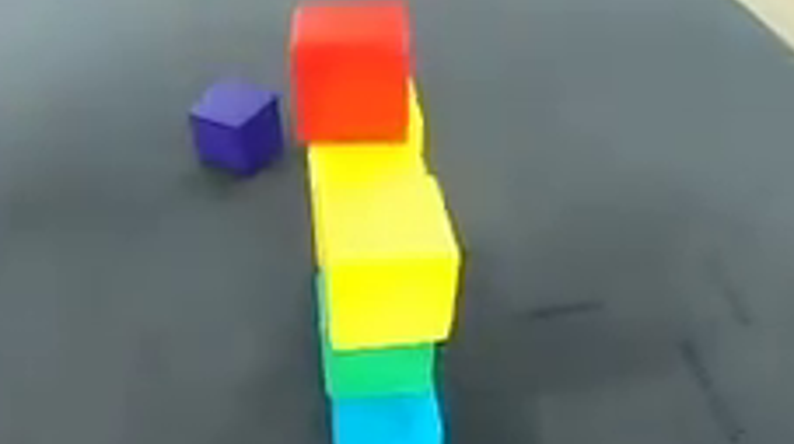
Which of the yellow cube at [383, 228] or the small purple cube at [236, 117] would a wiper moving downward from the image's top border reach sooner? the small purple cube
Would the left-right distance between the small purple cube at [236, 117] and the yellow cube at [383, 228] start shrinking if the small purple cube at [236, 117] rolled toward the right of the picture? yes
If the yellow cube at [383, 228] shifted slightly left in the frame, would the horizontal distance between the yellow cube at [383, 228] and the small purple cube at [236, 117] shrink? yes
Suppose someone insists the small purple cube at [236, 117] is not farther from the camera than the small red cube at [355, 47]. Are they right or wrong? wrong
